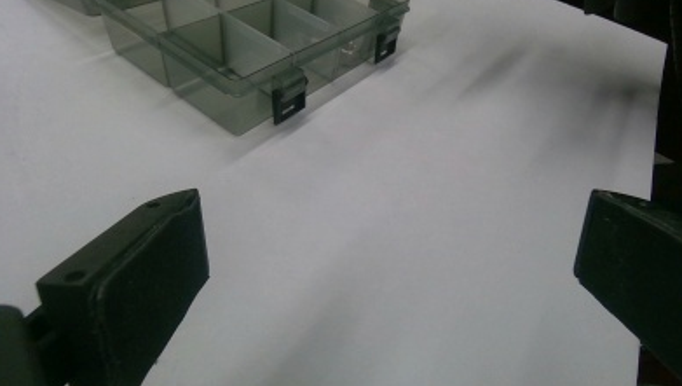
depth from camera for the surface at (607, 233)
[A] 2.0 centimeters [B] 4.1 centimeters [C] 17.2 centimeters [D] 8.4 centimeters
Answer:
D
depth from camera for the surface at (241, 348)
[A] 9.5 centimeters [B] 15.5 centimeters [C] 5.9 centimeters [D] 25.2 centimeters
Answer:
B
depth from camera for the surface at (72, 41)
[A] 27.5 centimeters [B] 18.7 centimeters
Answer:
A
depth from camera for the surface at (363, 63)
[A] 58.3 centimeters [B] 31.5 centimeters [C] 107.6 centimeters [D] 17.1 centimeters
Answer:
B
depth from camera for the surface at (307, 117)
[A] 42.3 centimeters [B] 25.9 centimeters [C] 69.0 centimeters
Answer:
B
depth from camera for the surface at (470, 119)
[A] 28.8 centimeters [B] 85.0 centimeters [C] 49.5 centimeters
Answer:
A
